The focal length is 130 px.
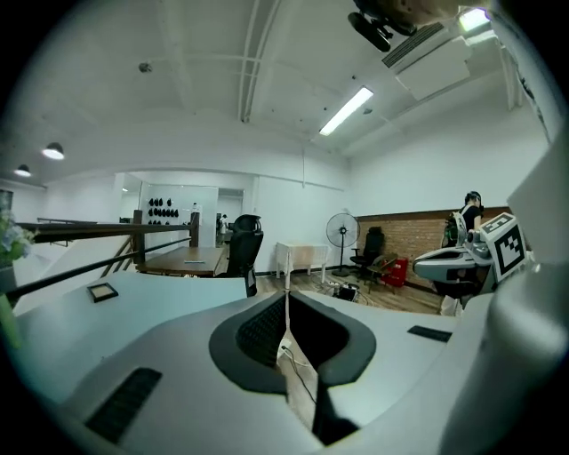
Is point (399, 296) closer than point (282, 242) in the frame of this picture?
Yes

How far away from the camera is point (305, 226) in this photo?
2.979 m

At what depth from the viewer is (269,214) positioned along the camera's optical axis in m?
2.744

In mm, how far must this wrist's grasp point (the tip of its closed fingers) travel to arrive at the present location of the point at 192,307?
477

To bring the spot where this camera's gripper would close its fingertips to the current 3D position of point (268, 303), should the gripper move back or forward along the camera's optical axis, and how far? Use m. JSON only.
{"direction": "back", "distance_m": 0.026}

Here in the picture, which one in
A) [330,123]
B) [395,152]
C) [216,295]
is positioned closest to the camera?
[216,295]

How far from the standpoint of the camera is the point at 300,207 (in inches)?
116.66

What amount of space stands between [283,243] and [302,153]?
7.295ft

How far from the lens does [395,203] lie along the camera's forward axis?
2272mm

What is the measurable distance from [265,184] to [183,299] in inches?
102.80

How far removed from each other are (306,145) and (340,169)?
114.7 centimetres

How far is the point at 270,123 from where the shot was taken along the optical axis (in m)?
2.624

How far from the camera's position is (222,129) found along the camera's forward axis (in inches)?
93.41

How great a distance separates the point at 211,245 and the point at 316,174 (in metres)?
3.798

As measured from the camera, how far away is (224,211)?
14.090 ft

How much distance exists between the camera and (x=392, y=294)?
1.685 meters

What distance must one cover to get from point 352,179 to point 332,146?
106.1cm

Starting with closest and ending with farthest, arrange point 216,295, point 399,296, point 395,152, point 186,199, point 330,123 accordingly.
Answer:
point 216,295
point 399,296
point 330,123
point 395,152
point 186,199

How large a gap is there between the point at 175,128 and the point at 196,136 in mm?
582

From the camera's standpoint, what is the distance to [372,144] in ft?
8.880

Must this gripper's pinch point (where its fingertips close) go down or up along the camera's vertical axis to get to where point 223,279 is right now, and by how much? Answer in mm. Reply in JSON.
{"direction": "down", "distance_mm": 228}

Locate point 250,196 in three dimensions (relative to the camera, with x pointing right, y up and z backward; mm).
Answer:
(-1156, 987, -4241)

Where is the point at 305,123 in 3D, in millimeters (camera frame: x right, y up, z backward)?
(445, 2356, -2573)

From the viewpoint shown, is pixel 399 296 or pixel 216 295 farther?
pixel 399 296

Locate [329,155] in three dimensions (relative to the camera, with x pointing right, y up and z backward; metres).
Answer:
(1.166, 1.925, -3.239)

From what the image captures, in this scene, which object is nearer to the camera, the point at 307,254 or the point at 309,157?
the point at 307,254

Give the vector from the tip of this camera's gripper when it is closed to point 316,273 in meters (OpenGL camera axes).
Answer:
(0.656, -0.963, -2.699)
